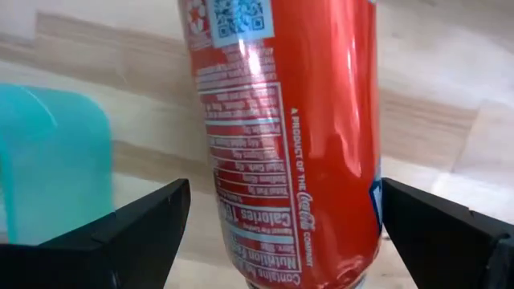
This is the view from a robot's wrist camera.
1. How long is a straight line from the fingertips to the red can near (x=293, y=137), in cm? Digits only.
4.2
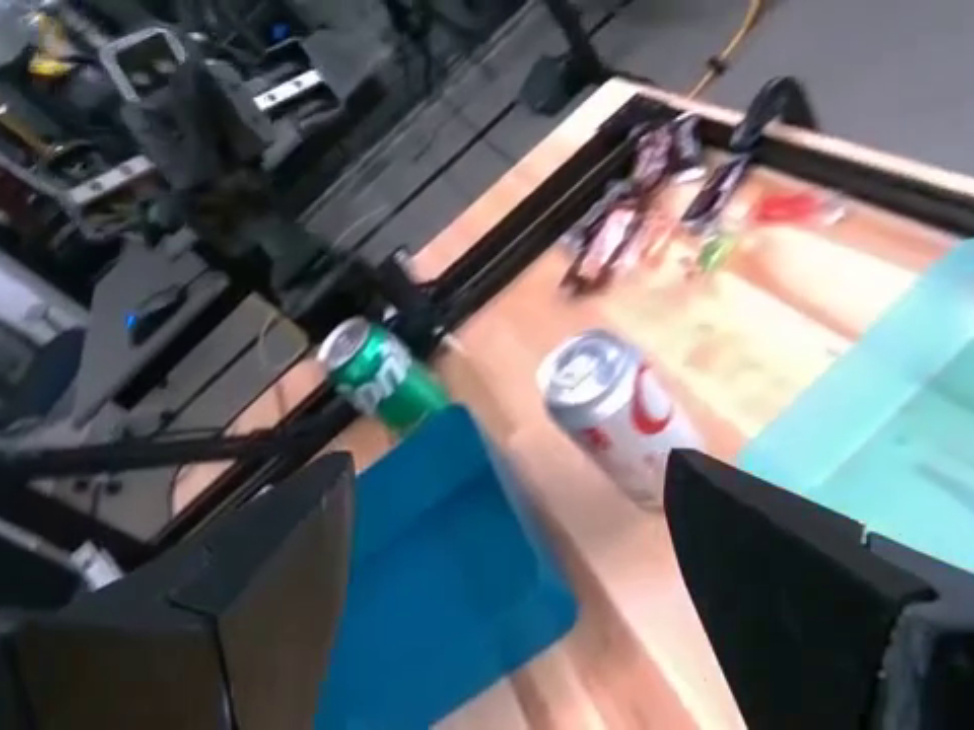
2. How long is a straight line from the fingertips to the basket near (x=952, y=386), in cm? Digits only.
37.6
